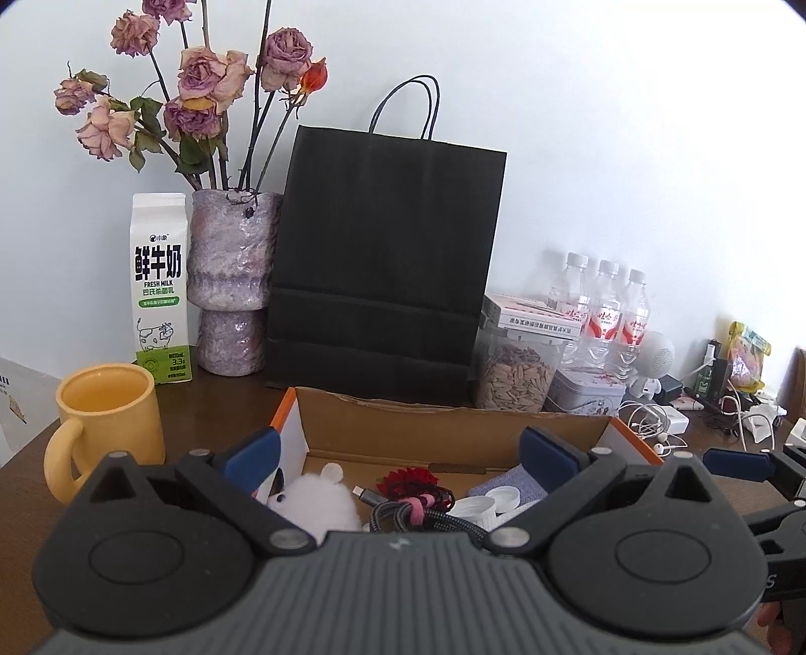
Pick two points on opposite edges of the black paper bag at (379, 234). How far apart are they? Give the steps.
True span ≈ 25.0 cm
Edge pixels: (280, 218), (490, 253)
Span in pixels = sqrt((490 - 280)^2 + (253 - 218)^2) = 213 px
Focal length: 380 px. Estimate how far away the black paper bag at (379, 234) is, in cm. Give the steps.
Depth = focal length * true span / span in pixels = 380 * 25.0 / 213 = 44.6 cm
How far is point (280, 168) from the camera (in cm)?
47.8
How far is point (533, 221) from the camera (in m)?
0.529
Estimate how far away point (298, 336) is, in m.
0.453
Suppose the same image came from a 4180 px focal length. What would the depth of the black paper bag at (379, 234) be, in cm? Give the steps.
Depth = focal length * true span / span in pixels = 4180 * 25.0 / 213 = 490.6 cm
